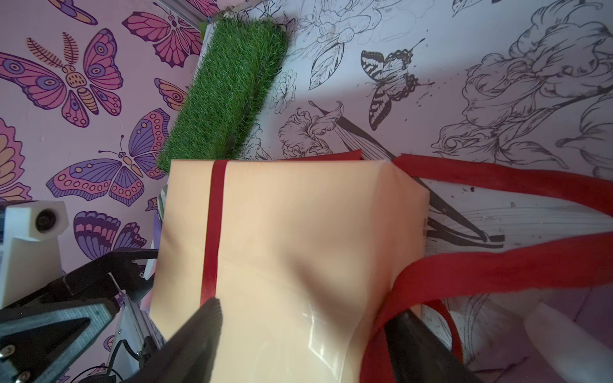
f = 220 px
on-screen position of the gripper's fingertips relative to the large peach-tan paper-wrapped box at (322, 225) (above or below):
Below.
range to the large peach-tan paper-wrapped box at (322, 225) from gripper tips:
37 millimetres.
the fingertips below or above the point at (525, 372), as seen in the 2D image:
Above.
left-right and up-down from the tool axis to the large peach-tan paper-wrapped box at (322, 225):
10 millimetres right and 24 millimetres up.
